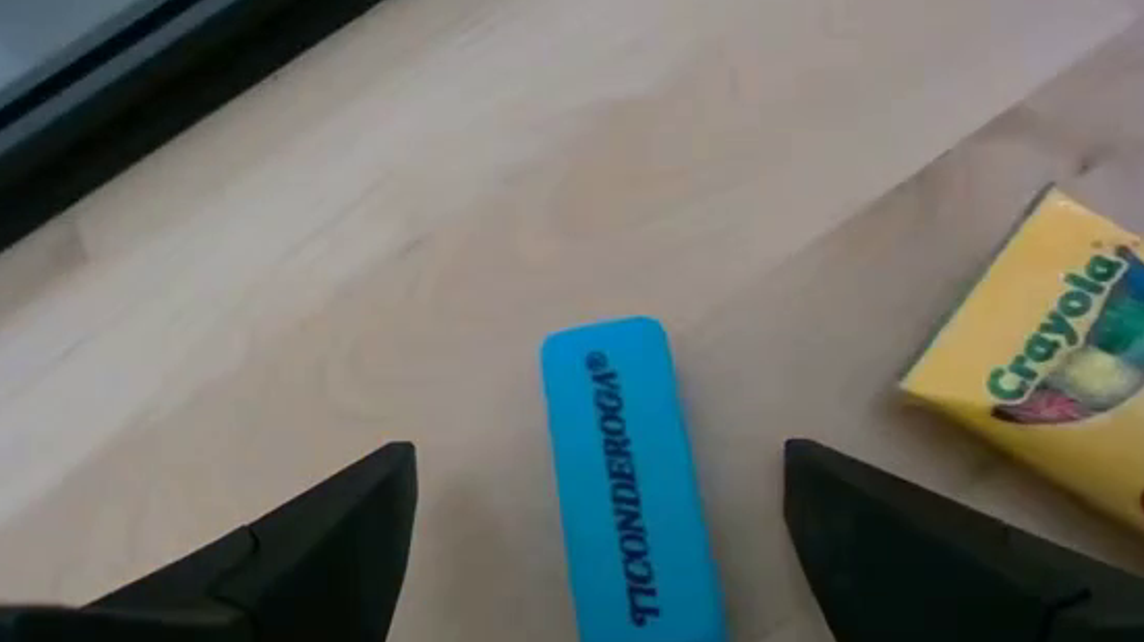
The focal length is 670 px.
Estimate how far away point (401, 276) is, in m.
0.12
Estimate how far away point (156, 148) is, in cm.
14.2
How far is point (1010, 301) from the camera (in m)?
0.10
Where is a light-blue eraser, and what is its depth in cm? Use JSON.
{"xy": [635, 508], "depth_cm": 9.2}
